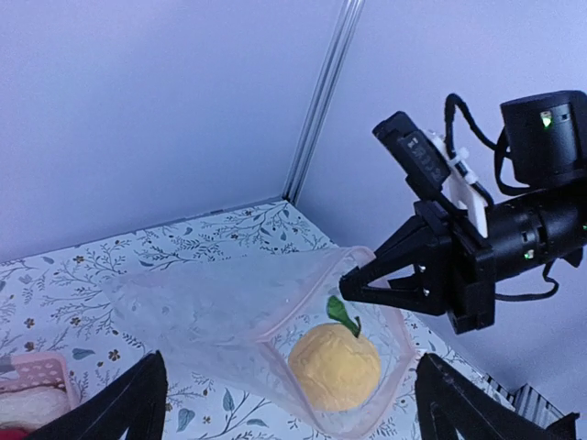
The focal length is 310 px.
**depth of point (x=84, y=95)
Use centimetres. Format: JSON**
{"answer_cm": 36.0}

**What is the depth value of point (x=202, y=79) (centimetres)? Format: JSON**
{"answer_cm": 48.0}

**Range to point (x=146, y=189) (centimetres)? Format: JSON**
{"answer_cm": 52.8}

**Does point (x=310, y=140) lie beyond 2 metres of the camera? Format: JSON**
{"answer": false}

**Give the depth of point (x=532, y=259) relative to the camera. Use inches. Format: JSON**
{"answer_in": 6.8}

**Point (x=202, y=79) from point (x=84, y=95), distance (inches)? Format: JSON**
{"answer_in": 7.8}

